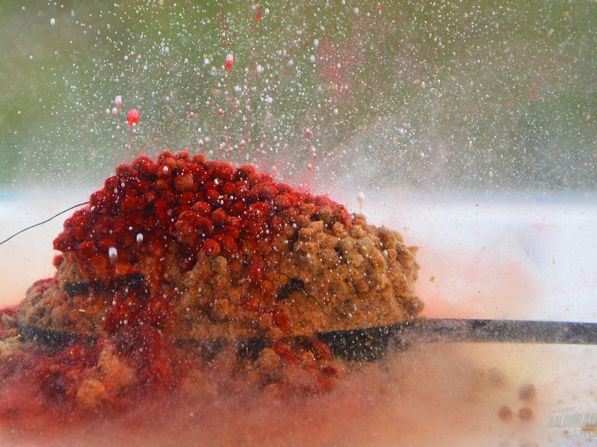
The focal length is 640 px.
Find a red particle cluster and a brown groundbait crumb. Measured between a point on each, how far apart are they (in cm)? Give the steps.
Red particle cluster: at (180, 215), depth: about 9.4 cm
Brown groundbait crumb: at (187, 293), depth: about 9.5 cm
Difference in the image plane: about 1.2 cm
Depth difference = 9.5 - 9.4 = 0.1 cm
Straight-line distance = sqrt(difference in the image plane^2 + depth difference^2) = sqrt(1.2^2 + 0.1^2) = 1.2 cm
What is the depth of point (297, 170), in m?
0.115
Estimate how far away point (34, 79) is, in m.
0.130
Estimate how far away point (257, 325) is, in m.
0.095
